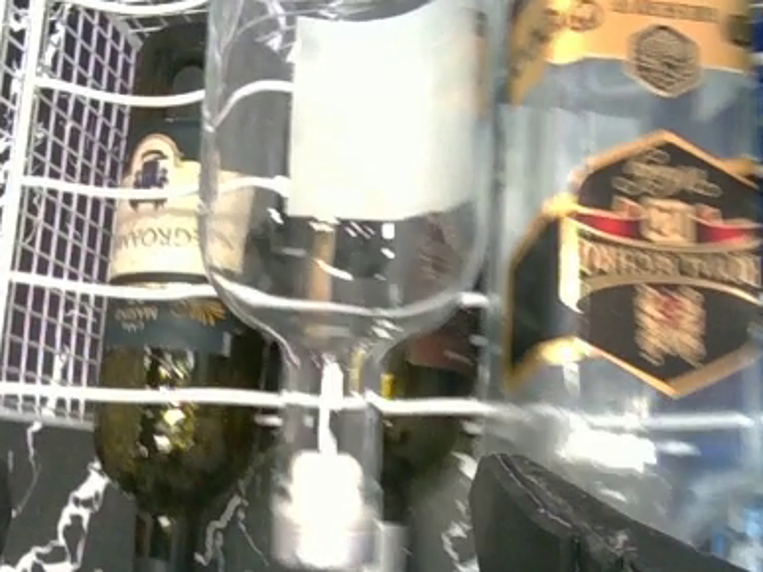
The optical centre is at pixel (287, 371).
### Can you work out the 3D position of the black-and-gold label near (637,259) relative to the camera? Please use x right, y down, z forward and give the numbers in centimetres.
(9.2, -2.9, 22.3)

